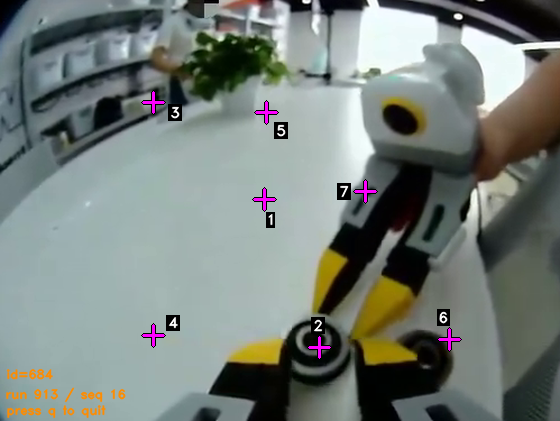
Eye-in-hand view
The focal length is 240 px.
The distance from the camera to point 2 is twelve centimetres.
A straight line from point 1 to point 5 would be fifty-four centimetres long.
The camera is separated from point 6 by twelve centimetres.
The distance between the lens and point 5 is seventy-four centimetres.
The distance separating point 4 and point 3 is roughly two hundred sixty-two centimetres.
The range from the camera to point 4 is fourteen centimetres.
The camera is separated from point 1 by twenty-nine centimetres.
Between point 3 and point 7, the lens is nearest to point 7.
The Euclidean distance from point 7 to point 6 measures thirteen centimetres.
